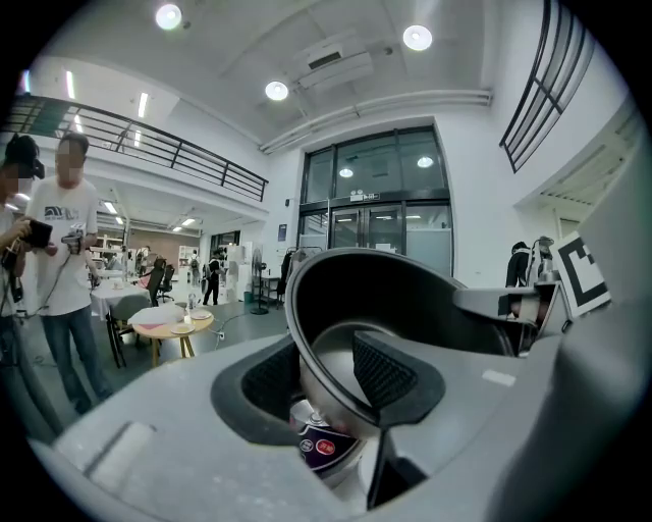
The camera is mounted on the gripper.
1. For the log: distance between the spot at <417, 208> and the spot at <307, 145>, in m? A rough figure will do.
3.3 m
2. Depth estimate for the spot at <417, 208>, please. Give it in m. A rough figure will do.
2.7 m
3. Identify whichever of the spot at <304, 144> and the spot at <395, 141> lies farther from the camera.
the spot at <304, 144>
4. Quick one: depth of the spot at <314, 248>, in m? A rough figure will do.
3.5 m
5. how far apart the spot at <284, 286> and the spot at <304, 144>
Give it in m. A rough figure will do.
3.9 m
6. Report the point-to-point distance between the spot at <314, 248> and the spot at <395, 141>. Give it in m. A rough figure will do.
3.2 m
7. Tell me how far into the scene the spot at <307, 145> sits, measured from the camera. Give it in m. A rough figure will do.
3.7 m
